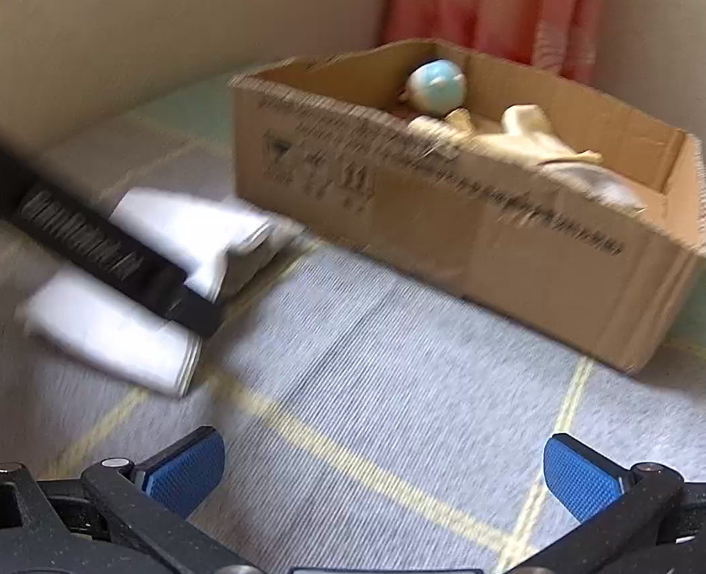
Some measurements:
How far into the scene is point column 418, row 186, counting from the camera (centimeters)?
22.6 cm or so.
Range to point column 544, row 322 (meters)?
It's 0.226 m away.
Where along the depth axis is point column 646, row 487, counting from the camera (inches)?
About 2.9 in.
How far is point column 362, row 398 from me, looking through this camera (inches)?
Its depth is about 7.8 in.
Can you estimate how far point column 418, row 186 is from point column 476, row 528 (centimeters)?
Looks like 14.9 cm.
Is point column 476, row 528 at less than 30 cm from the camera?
Yes
